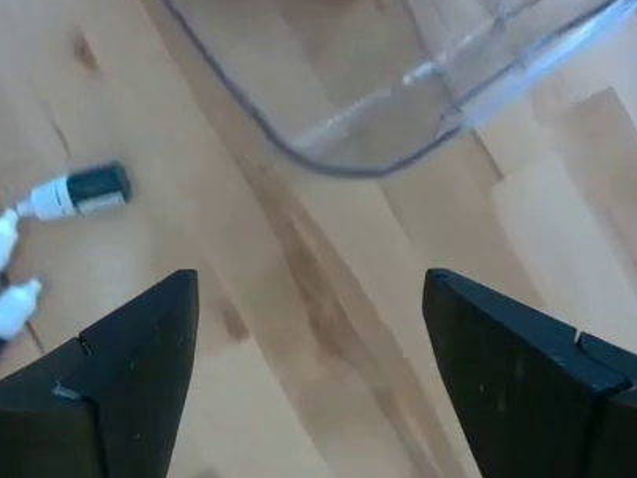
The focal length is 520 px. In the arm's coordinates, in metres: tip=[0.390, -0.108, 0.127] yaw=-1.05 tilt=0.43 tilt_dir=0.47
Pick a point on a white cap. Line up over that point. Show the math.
White cap: at (8, 312)
Where the gripper would land: (291, 270)
Offset right in the picture ~ -0.124 m
Offset up in the picture ~ -0.018 m
Picture right, in the arm's axes = (cos(yaw), sin(yaw)) = (cos(-1.05), sin(-1.05)) = (0.498, -0.867)
Picture up, in the arm's axes = (-sin(yaw), cos(yaw)) = (0.867, 0.498)
Move = offset right * picture right + offset up * picture up = -0.124 * (0.498, -0.867) + (-0.018) * (0.867, 0.498) = (-0.077, 0.099) m
New position = tip + move = (0.390, -0.108) + (-0.077, 0.099) = (0.313, -0.009) m
Distance to move = sqrt((-0.077)**2 + 0.099**2) = 0.125 m
Already lined up (within 0.02 m)? 0.125 >= 0.02, so no
